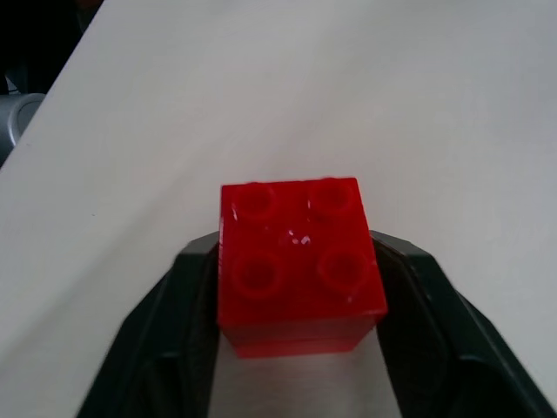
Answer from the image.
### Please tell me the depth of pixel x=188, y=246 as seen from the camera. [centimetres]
8

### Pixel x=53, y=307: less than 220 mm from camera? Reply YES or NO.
YES

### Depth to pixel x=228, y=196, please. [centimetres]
8

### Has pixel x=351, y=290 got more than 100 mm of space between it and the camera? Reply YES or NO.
NO

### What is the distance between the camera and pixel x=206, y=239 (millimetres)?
90

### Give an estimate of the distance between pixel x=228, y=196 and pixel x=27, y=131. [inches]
5

